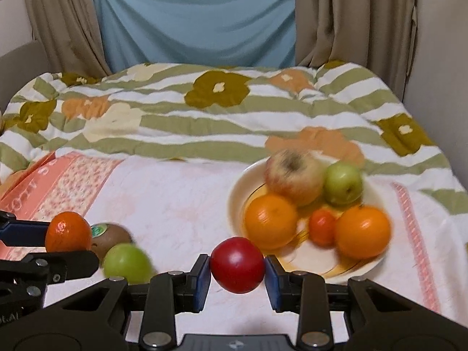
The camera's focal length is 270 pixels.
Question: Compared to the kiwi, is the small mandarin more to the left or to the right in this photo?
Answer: right

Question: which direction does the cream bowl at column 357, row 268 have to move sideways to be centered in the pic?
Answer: left

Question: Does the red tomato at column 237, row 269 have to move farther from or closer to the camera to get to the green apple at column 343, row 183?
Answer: farther

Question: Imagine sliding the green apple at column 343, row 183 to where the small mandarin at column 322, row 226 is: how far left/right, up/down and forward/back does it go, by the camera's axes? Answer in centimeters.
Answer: 3.8 centimetres left; 4.8 centimetres down; 3.0 centimetres back

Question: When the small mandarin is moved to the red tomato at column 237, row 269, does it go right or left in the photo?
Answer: left

